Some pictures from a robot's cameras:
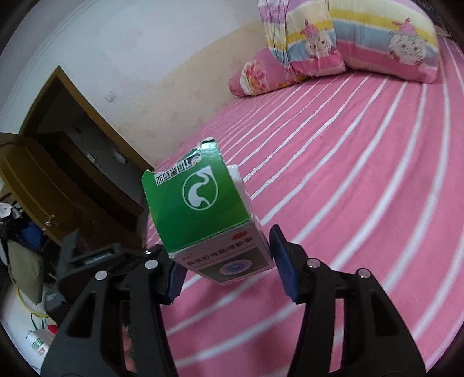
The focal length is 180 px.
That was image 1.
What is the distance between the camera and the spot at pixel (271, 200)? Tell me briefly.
The spot at pixel (271, 200) sits about 293 millimetres away.
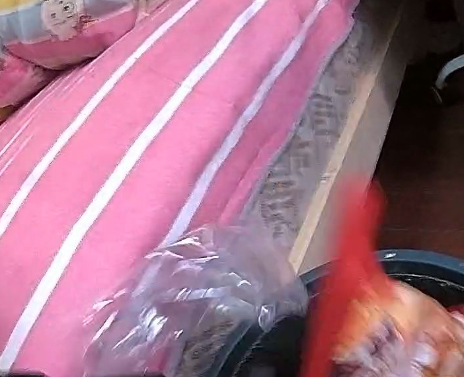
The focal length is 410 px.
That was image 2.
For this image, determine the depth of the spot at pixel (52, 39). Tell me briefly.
It's 597 millimetres away.
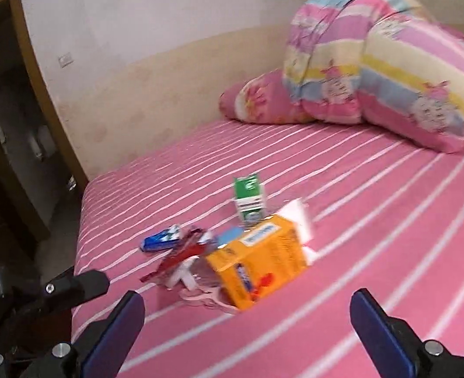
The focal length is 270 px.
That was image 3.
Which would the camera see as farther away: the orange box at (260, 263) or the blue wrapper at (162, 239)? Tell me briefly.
The blue wrapper, by depth.
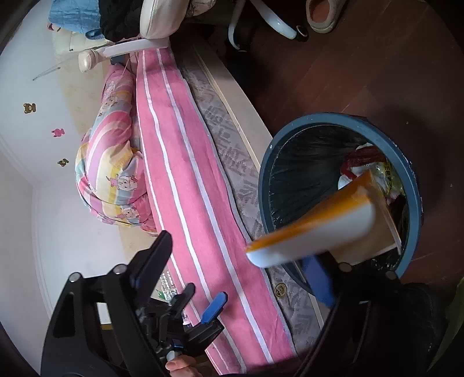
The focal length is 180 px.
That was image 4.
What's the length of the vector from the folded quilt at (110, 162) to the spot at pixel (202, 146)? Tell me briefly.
372 millimetres or so.
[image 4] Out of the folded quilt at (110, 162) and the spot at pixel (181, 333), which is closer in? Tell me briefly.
That would be the spot at pixel (181, 333).
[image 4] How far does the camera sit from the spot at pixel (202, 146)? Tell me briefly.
That's 389 millimetres.
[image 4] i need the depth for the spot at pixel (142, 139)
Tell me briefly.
433 millimetres from the camera.
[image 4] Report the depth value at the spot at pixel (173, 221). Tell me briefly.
I'd say 353 millimetres.
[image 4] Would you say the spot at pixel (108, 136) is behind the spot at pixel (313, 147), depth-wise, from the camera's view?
yes
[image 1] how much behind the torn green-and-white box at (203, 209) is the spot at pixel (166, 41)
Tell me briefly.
Close to 1067 millimetres.
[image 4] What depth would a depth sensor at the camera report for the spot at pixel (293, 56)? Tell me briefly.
472 millimetres, roughly.
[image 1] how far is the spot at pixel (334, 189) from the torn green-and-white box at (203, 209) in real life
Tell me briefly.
About 219 millimetres, straight-line.
